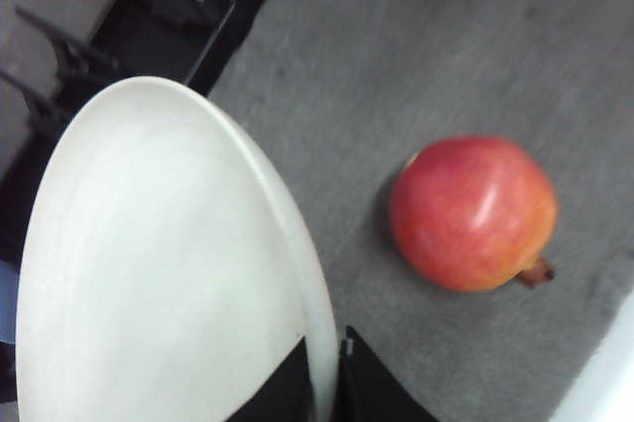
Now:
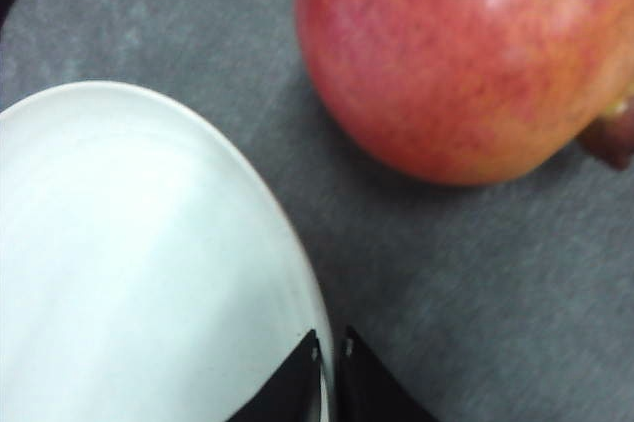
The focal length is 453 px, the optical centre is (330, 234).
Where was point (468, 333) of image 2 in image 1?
[465, 360]
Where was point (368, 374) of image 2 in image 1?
on the gripper
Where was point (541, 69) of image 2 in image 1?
[499, 259]
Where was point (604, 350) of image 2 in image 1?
[532, 368]
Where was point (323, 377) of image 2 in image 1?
on the gripper
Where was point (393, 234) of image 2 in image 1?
[425, 307]
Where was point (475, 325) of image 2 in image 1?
[469, 356]
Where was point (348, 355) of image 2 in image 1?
on the gripper
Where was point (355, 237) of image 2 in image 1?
[404, 308]
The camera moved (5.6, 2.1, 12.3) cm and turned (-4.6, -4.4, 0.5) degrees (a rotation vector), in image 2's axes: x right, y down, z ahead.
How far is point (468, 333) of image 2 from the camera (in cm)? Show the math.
In image 1: (465, 360)
Lens distortion: small
Without the rotation = (465, 360) rotated by (4.6, 4.4, -0.5) degrees = (502, 323)
Parallax in x = 502 - 468 = 34 px
Pixels from centre = 502 - 330 = 172 px
Depth = (focal length · move right - pixels from centre · move ahead) / parallax = (453 · 5.6 - 172 · 12.3) / 34 = (2536.8 - 2115.6) / 34 = 421.2 / 34 = 12.4 cm
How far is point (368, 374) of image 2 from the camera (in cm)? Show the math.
In image 1: it moves with the camera, so can't triangulate
Depth by eye ≈ 9.8 cm
